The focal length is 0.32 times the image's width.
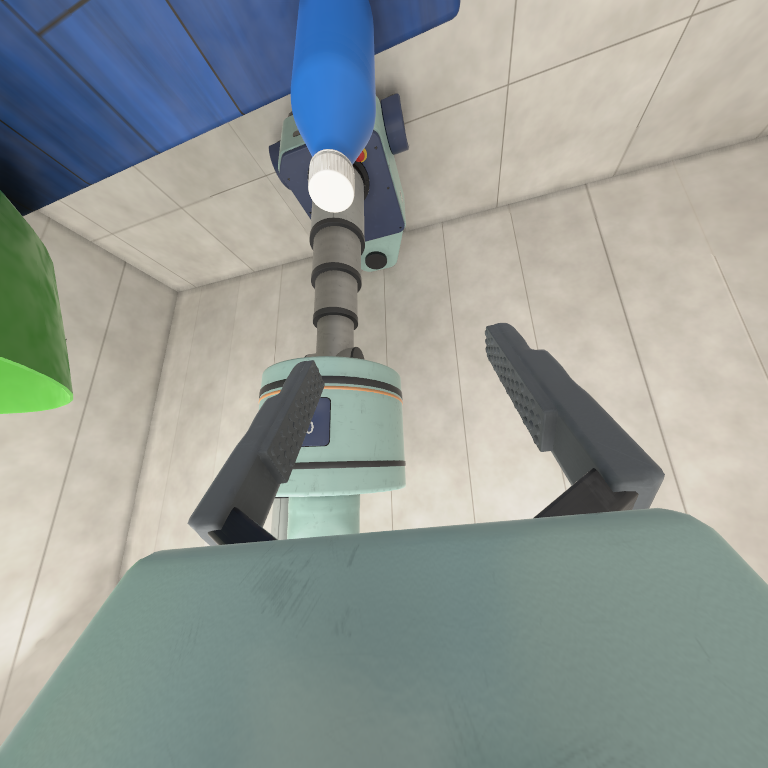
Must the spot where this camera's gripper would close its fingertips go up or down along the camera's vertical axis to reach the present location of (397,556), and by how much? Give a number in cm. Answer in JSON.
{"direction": "down", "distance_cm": 3.6}

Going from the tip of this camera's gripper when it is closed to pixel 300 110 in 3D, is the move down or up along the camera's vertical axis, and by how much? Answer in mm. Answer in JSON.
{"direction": "up", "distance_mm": 185}

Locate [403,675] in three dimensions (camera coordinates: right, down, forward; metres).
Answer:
(0.002, 0.029, 0.028)

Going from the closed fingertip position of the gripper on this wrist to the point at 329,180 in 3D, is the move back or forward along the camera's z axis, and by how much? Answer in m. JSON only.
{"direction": "forward", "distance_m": 0.053}

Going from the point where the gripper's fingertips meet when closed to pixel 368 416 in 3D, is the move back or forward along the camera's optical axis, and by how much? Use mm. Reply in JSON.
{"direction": "forward", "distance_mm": 409}

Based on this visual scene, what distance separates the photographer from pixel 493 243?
1.235 metres

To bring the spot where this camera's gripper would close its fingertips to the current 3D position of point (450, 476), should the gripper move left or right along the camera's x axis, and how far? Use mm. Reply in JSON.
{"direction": "right", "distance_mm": 241}

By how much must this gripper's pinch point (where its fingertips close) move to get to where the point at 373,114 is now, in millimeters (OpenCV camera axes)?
(-15, -196, 82)

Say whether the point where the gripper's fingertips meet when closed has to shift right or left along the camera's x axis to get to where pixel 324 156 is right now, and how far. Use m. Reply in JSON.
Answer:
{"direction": "left", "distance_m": 0.047}

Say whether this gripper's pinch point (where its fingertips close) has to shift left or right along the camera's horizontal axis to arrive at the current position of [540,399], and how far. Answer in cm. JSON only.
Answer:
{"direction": "right", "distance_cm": 3.7}

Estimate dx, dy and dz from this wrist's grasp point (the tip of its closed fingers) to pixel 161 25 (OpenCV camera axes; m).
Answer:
(-0.207, -0.309, 0.116)

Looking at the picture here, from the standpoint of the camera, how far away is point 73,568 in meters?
1.214

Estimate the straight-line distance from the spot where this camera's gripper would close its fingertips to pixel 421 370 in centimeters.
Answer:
105.7

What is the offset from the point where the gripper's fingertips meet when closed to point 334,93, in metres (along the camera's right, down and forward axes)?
(-0.041, -0.186, 0.056)

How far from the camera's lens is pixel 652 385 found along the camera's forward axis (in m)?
0.926

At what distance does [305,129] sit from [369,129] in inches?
1.99

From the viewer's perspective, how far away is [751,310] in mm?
900

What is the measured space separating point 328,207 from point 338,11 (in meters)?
0.141

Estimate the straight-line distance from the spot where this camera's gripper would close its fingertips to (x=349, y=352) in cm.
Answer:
55.0

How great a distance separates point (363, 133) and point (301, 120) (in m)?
0.045
